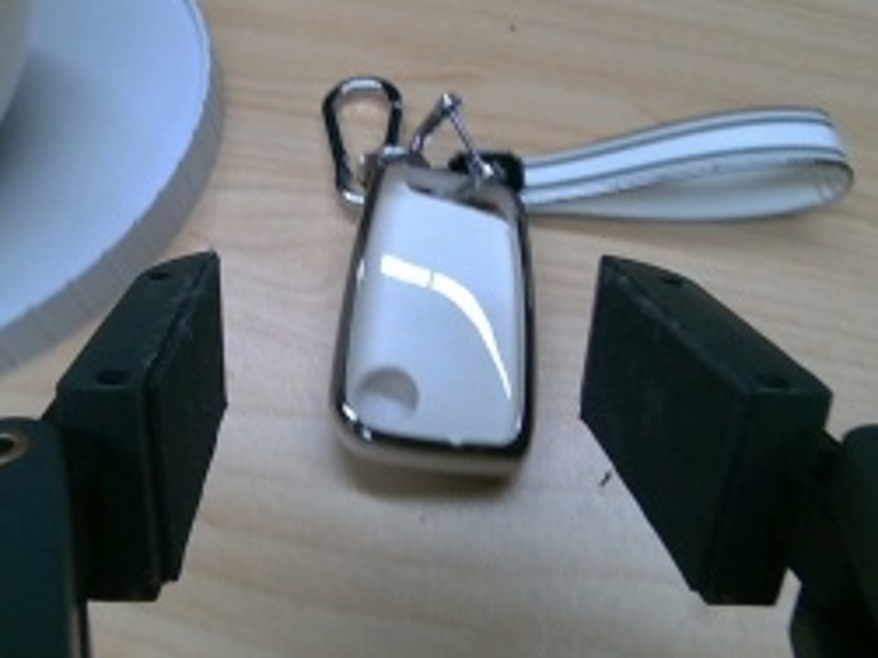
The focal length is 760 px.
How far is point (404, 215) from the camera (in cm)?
17.1
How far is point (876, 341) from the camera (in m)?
0.166
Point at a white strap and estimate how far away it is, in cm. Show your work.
Position in the image: (701, 166)
Edges: (680, 125), (691, 219)
Size in the image = √((691 − 680)² + (219 − 125)²) = 95 px
Real size ≈ 2.3 cm
Distance = focal length × real size / size in the image = 760 × 2.3 / 95 = 18.4 cm
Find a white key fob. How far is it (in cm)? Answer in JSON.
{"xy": [439, 316], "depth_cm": 15.9}
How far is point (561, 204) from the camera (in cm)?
18.5
